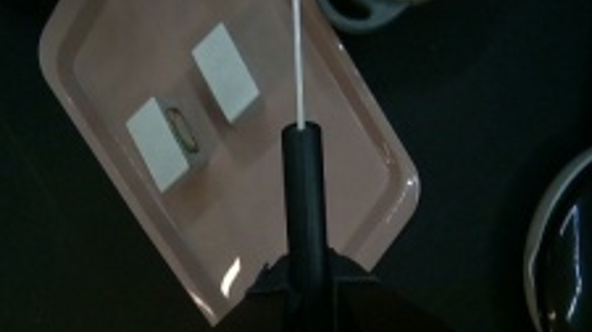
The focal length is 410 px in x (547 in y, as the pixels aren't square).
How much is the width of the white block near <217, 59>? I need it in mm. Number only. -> 20
